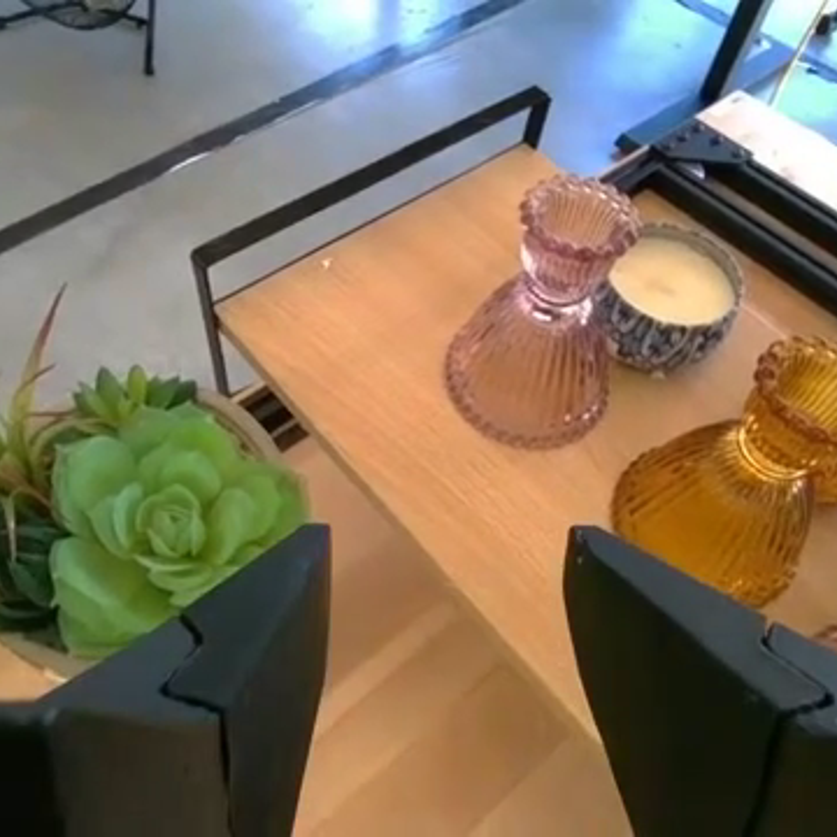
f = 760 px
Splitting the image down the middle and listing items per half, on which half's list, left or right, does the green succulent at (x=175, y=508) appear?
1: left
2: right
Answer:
1
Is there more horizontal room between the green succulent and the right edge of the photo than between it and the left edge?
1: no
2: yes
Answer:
2
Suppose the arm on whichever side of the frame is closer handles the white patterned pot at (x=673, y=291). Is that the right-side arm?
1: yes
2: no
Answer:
1
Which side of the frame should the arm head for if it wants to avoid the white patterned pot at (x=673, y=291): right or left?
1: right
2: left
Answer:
2
